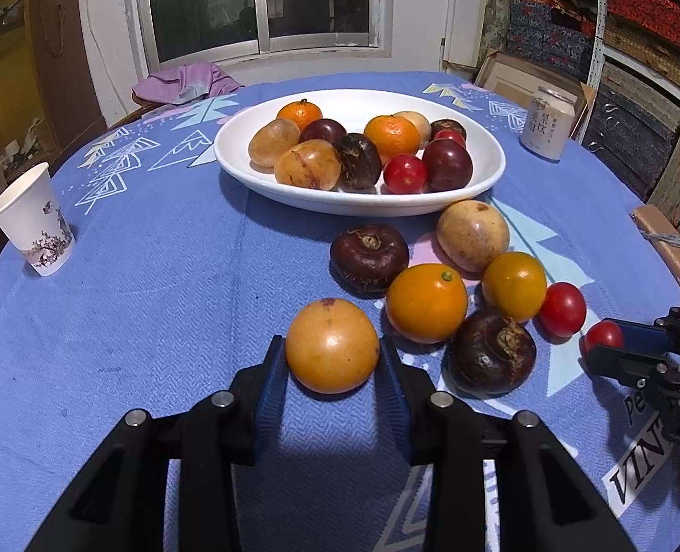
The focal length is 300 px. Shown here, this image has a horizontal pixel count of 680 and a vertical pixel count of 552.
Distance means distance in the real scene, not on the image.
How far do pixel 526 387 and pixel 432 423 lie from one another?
0.280ft

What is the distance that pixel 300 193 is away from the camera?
0.515 ft

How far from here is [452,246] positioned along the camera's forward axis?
0.159 metres

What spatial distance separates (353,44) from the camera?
3.682 ft

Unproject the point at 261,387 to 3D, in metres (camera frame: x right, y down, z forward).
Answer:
(-0.024, 0.035, 0.086)

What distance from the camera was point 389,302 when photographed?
13.0 cm

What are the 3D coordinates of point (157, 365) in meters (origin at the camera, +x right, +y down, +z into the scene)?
(-0.095, 0.047, 0.127)

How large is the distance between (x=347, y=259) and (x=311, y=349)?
0.193ft

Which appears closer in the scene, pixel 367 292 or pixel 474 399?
pixel 474 399

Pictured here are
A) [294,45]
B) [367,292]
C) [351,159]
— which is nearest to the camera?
[367,292]

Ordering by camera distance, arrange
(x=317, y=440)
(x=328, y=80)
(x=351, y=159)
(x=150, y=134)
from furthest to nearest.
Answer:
(x=328, y=80), (x=150, y=134), (x=351, y=159), (x=317, y=440)

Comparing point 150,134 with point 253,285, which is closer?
point 253,285

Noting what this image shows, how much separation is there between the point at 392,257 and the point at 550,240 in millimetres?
150

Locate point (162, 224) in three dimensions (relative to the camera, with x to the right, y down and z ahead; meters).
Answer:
(-0.140, -0.041, 0.201)

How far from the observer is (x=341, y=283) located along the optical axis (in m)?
0.164

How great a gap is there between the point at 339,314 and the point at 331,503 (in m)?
0.079

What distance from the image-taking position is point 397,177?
0.602 ft

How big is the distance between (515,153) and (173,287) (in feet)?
1.262

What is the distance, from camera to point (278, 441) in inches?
4.28

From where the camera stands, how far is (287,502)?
91mm

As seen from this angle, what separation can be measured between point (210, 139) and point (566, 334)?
1.268 ft

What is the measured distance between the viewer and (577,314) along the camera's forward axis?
0.397ft

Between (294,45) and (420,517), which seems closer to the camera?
(420,517)
